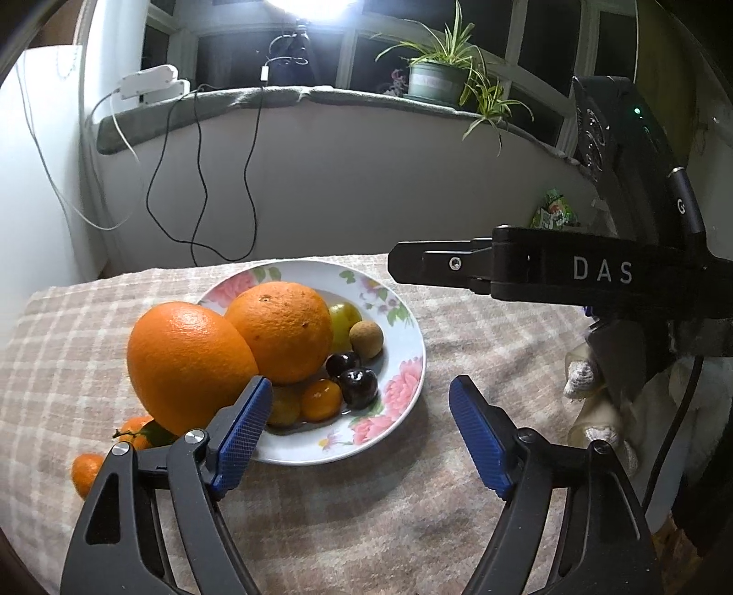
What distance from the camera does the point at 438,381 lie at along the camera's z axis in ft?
0.704

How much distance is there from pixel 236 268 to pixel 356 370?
0.647 ft

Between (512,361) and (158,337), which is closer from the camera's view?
(158,337)

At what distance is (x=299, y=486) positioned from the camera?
0.464 feet

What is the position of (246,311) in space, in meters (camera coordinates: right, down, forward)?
(-0.068, 0.004, 0.158)

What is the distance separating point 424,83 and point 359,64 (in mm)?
691

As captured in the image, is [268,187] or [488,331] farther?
[268,187]

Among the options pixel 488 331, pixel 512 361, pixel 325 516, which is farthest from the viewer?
pixel 488 331

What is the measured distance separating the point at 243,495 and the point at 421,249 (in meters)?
0.169

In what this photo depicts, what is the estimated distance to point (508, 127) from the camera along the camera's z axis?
1.740 feet

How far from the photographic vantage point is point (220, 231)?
51.5cm

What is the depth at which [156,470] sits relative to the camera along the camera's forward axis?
0.174ft

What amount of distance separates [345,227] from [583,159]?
203.8 centimetres

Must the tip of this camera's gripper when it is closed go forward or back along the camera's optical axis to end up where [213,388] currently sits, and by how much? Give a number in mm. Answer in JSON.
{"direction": "back", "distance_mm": 31}

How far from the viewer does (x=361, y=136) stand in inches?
18.95

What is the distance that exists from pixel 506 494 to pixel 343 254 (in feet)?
2.085

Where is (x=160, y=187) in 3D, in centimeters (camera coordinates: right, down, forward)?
(-38.2, -22.2, 39.9)

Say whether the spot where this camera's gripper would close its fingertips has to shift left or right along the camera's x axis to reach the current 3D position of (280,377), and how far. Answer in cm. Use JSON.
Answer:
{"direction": "left", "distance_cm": 4.7}

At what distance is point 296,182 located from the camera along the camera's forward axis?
512 mm

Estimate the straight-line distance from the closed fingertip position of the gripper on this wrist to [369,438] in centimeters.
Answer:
4.1

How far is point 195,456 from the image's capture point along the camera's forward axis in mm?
63

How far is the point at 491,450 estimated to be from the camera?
0.232ft

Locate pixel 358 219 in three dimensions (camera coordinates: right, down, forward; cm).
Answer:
(-0.7, -19.1, 61.1)

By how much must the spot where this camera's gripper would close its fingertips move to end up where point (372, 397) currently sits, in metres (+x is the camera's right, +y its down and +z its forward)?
(0.007, 0.023, 0.040)

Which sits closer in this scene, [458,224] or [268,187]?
[268,187]

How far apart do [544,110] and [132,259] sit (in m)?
2.141

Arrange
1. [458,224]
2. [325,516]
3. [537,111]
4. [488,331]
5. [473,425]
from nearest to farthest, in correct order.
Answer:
[473,425], [325,516], [488,331], [458,224], [537,111]
